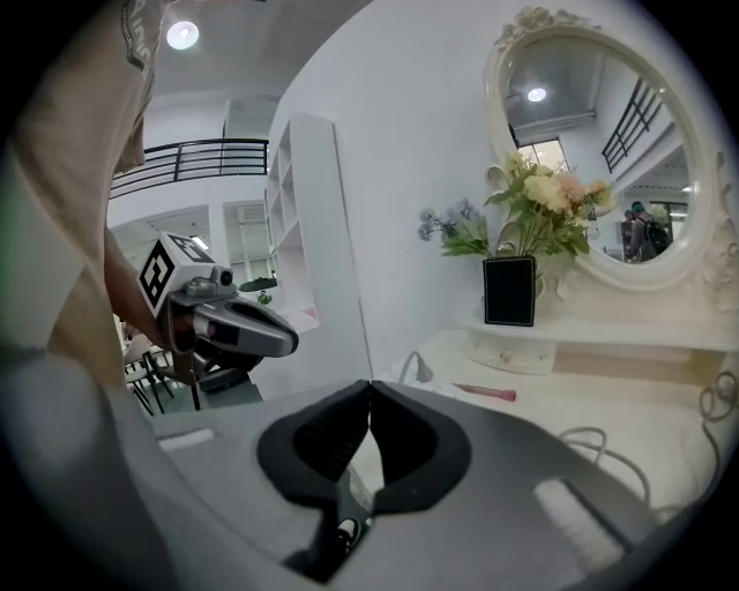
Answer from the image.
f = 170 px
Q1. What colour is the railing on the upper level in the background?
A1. Black

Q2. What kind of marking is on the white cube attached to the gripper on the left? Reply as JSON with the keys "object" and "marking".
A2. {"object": "white cube", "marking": "black square fiducial-style pattern"}

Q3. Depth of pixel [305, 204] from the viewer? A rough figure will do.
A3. About 75 centimetres.

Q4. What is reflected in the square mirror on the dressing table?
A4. The mirror is oval, not square; it reflects people, a ceiling light and a railing.

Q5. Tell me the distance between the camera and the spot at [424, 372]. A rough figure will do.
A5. About 27 centimetres.

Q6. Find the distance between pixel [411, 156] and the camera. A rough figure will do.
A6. About 51 centimetres.

